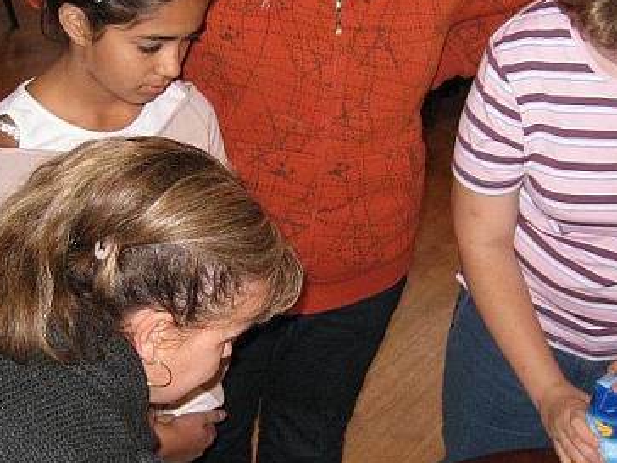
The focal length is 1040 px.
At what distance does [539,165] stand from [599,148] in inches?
3.3

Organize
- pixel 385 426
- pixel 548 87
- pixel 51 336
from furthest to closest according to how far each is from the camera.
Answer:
pixel 385 426 → pixel 548 87 → pixel 51 336

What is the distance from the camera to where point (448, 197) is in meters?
3.98

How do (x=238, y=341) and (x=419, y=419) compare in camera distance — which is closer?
(x=238, y=341)

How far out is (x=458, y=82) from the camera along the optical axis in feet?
15.8

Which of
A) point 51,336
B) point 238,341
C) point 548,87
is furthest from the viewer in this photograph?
point 238,341

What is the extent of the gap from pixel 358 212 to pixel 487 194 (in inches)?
8.7

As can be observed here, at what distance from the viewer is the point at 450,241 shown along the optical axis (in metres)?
3.67

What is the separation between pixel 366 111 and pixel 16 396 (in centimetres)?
79

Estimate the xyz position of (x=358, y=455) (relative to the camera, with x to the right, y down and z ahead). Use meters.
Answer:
(0.13, 0.57, 2.64)

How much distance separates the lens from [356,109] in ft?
5.13

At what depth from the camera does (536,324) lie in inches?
60.9

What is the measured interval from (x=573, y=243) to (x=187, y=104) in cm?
61

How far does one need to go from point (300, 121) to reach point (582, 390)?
60 cm

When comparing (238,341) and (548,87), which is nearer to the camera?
(548,87)

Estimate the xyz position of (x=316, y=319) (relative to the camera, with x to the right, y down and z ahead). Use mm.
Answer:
(13, 148, 1747)

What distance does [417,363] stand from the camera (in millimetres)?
3024

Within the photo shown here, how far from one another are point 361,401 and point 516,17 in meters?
1.55

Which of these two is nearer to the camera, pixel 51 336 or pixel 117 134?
pixel 51 336

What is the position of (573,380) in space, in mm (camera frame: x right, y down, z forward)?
(423, 238, 1670)

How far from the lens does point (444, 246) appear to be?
363 centimetres

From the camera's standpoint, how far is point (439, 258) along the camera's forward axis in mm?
3564

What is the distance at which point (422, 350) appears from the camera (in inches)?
122
